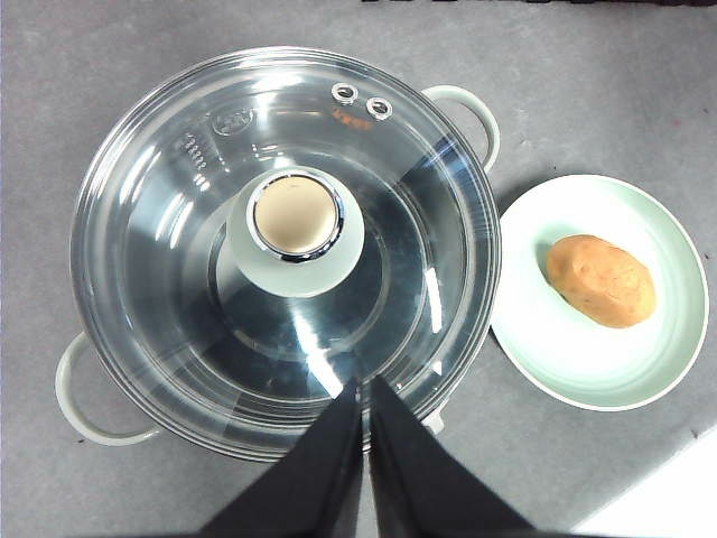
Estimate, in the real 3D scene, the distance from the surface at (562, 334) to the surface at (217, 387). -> 11.7 inches
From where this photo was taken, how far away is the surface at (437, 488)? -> 3.0 inches
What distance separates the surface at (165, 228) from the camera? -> 13.3 inches
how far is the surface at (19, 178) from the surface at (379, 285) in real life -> 12.2 inches
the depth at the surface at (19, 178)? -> 16.7 inches
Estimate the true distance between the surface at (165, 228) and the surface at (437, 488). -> 12.0 inches
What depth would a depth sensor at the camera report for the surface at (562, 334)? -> 17.8 inches
